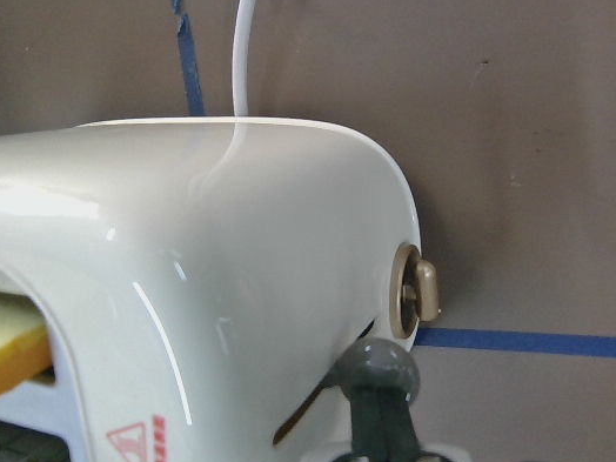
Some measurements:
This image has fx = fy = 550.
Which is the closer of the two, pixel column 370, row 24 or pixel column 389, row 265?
Pixel column 389, row 265.

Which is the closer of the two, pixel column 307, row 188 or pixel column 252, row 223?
Pixel column 252, row 223.

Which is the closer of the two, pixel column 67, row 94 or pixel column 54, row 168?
Pixel column 54, row 168.

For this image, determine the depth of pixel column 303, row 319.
15.7 cm.

